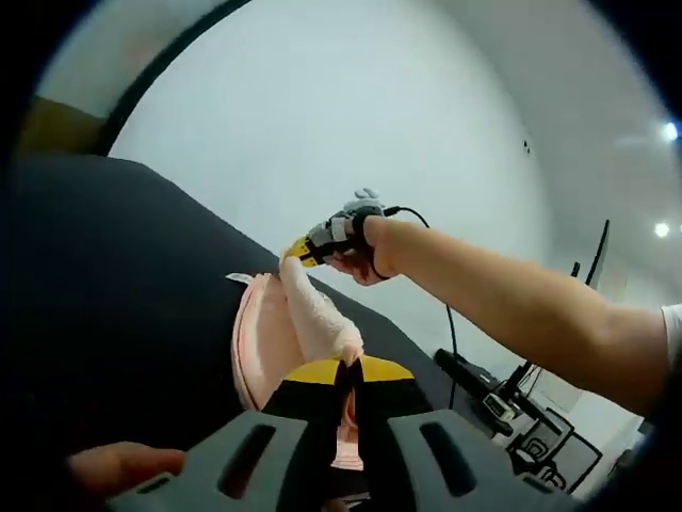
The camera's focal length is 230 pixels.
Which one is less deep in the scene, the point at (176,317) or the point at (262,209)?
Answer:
the point at (176,317)
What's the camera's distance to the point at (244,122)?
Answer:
566 millimetres
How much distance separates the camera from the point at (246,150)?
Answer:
600 millimetres
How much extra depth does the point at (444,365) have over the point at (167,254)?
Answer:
925 millimetres
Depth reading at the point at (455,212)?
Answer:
990 millimetres
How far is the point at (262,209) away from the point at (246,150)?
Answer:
199 millimetres
